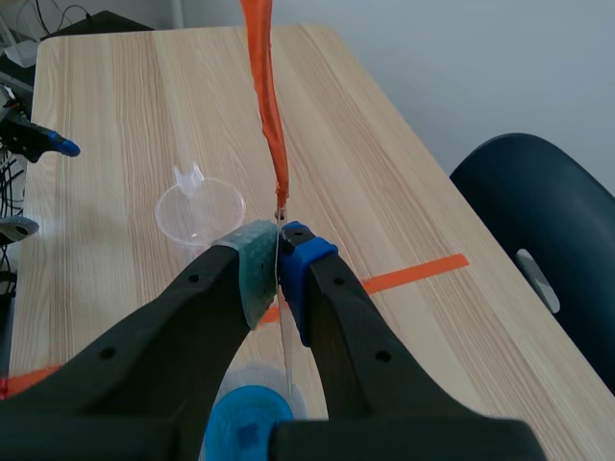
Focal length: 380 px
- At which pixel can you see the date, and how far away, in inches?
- Not in this picture
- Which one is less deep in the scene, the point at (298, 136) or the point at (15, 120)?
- The point at (15, 120)
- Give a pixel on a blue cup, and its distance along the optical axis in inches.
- (252, 423), 14 in
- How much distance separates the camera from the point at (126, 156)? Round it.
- 22 in
